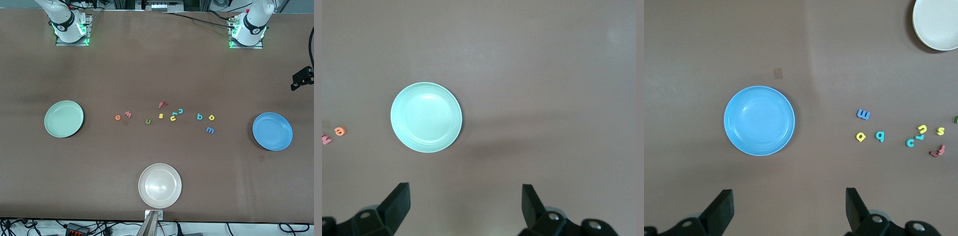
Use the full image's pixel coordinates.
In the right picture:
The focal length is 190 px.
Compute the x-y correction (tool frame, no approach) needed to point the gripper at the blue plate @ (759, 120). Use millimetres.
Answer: 117 millimetres to the left and 26 millimetres up
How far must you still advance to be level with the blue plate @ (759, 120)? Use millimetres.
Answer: 394 millimetres
